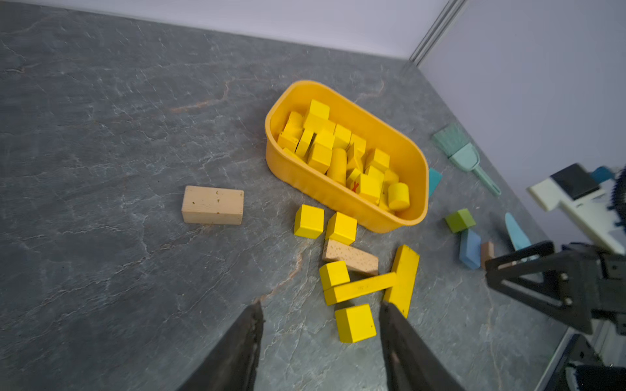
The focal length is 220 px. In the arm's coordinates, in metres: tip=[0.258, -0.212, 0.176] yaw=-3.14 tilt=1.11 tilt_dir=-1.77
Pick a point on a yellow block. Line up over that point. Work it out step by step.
Yellow block: at (355, 319)
Going straight down, the gripper lands at: (256, 337)
Gap right in the image: about 0.096 m
Gap up in the image: about 0.015 m
Image right, in the arm's axes = (cos(yaw), sin(yaw)) = (cos(-3.14), sin(-3.14)) = (-1.000, -0.002)
Image up, in the arm's axes = (-sin(yaw), cos(yaw)) = (0.002, -1.000)
Move = gap right * image right + gap up * image up = 0.096 * (-1.000, -0.002) + 0.015 * (0.002, -1.000) = (-0.096, -0.015) m
Target = tip + move = (0.258, -0.212) + (-0.096, -0.015) = (0.162, -0.227) m
Length of the move = sqrt((-0.096)^2 + (-0.015)^2) = 0.097 m
Lined up to begin with (within 0.02 m)? 0.097 >= 0.02, so no
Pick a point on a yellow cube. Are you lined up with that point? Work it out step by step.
Yellow cube: at (309, 216)
Going straight down, the gripper lands at: (256, 337)
Gap right in the image: about 0.042 m
Gap up in the image: about 0.119 m
Image right, in the arm's axes = (cos(yaw), sin(yaw)) = (cos(-3.14), sin(-3.14)) = (-1.000, -0.002)
Image up, in the arm's axes = (-sin(yaw), cos(yaw)) = (0.002, -1.000)
Move = gap right * image right + gap up * image up = 0.042 * (-1.000, -0.002) + 0.119 * (0.002, -1.000) = (-0.042, -0.119) m
Target = tip + move = (0.258, -0.212) + (-0.042, -0.119) = (0.216, -0.331) m
Length of the move = sqrt((-0.042)^2 + (-0.119)^2) = 0.126 m
Lined up (within 0.02 m)? 0.126 >= 0.02, so no
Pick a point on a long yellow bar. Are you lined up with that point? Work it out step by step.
Long yellow bar: at (344, 292)
Going straight down, the gripper lands at: (256, 337)
Gap right in the image: about 0.085 m
Gap up in the image: about 0.040 m
Image right, in the arm's axes = (cos(yaw), sin(yaw)) = (cos(-3.14), sin(-3.14)) = (-1.000, -0.002)
Image up, in the arm's axes = (-sin(yaw), cos(yaw)) = (0.002, -1.000)
Move = gap right * image right + gap up * image up = 0.085 * (-1.000, -0.002) + 0.040 * (0.002, -1.000) = (-0.085, -0.040) m
Target = tip + move = (0.258, -0.212) + (-0.085, -0.040) = (0.173, -0.252) m
Length of the move = sqrt((-0.085)^2 + (-0.040)^2) = 0.094 m
Lined up (within 0.02 m)? 0.094 >= 0.02, so no
